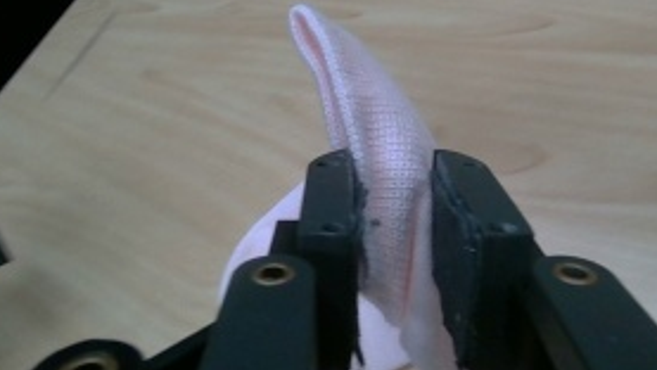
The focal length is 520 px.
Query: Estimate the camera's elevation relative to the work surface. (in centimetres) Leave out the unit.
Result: 17.0
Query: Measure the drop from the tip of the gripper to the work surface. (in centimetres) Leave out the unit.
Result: 7.7
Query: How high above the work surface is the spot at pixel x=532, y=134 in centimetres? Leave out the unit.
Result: 0.0
